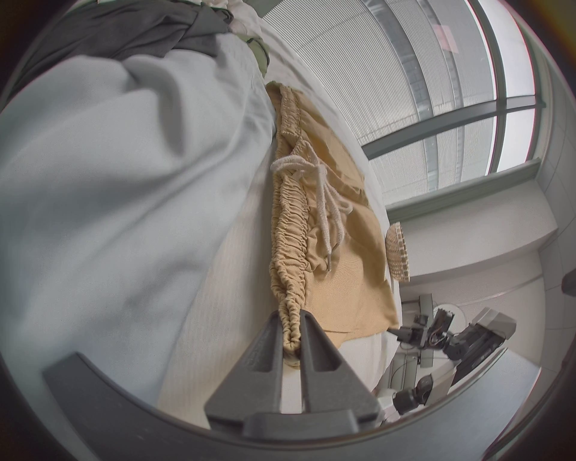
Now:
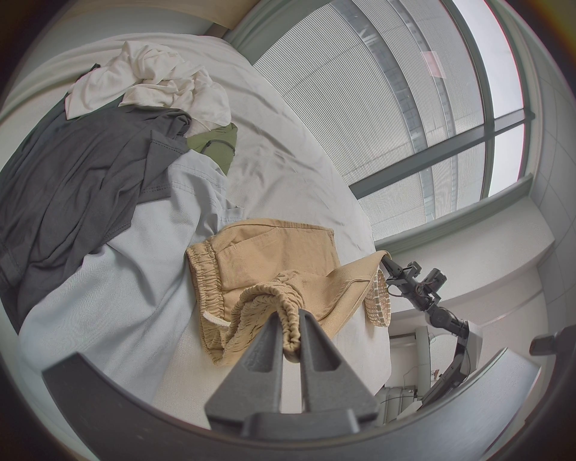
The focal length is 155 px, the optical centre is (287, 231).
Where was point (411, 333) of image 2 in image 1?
[414, 300]
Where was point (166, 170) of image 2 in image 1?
[214, 34]
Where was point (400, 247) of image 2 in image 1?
[403, 214]
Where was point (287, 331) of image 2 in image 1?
on the gripper
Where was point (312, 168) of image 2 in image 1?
[333, 112]
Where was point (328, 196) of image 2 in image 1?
[349, 143]
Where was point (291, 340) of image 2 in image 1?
on the gripper
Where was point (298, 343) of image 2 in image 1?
on the gripper
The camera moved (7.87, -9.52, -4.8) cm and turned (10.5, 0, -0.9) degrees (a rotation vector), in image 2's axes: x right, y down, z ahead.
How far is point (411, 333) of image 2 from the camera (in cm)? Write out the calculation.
In image 1: (414, 300)
Lens distortion: too large to triangulate
Estimated depth ~ 156.7 cm
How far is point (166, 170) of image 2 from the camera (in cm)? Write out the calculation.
In image 1: (214, 34)
Lens distortion: too large to triangulate
Estimated depth ~ 14.8 cm
